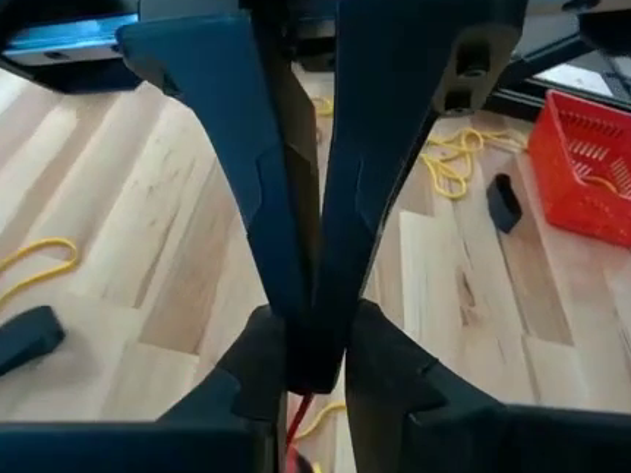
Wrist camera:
Q1. I'd like the distance from the camera to point <72, 78>.
A1. 13.7 centimetres

Q2. I'd like the distance from the camera to point <284, 120>.
A2. 9.5 centimetres

Q3. I'd like the distance from the camera to point <120, 315>.
A3. 28.2 centimetres

Q4. I'd like the distance from the camera to point <583, 276>.
A4. 42.1 centimetres

Q5. I'd like the distance from the camera to point <554, 139>.
A5. 46.4 centimetres

